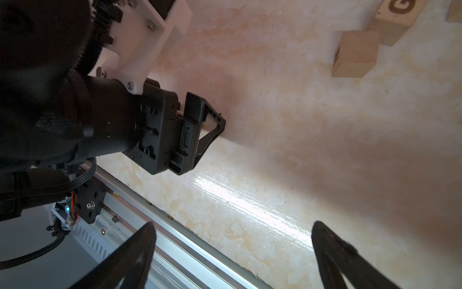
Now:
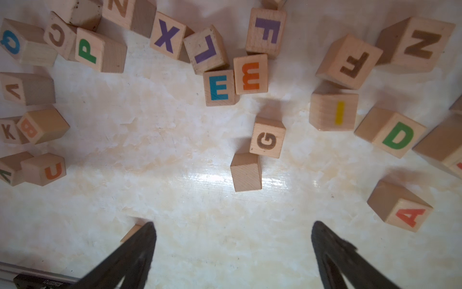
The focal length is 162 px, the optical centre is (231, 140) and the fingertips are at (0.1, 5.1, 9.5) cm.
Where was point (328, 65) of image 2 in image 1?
out of view
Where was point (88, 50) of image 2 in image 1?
out of view
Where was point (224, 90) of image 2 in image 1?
out of view
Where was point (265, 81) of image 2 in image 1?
out of view
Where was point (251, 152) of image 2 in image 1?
[377, 16]
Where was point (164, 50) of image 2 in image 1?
out of view
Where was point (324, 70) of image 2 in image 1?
out of view
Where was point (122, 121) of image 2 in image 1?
[231, 6]
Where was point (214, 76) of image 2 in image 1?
out of view
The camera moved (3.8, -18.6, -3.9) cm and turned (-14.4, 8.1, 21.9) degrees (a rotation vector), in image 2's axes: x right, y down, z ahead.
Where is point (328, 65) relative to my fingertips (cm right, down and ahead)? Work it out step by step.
Same point in image 1: out of view, so can't triangulate
Depth by eye ≈ 13.6 cm
Right of the camera ≈ 8.1 cm
Down from the camera ≈ -5.8 cm
From the fingertips = (right, down, depth) − fingertips = (8.1, -5.8, 13.6) − (0.1, 5.1, 9.5) = (8.0, -10.9, 4.1) cm
Between the fingers? no
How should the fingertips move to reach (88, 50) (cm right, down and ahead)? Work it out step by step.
Same point in image 1: out of view, so can't triangulate
Depth by eye ≈ 16.3 cm
Right of the camera ≈ -14.4 cm
Down from the camera ≈ -8.5 cm
From the fingertips = (right, down, depth) − fingertips = (-14.4, -8.5, 16.3) − (0.1, 5.1, 9.5) = (-14.5, -13.6, 6.8) cm
Between the fingers? no
